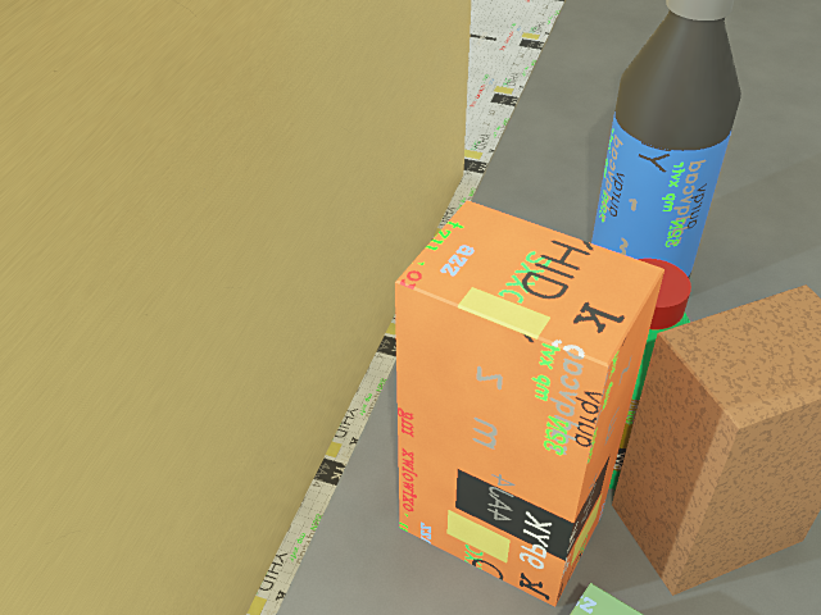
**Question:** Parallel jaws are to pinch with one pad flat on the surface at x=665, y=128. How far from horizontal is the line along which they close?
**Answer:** 0°.

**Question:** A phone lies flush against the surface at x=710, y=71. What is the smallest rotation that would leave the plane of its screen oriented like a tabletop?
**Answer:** 66°.

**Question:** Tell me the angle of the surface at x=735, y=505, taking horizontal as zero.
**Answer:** 90°.

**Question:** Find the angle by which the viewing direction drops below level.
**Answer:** 44°.

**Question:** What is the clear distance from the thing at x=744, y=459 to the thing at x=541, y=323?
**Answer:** 0.007 m.

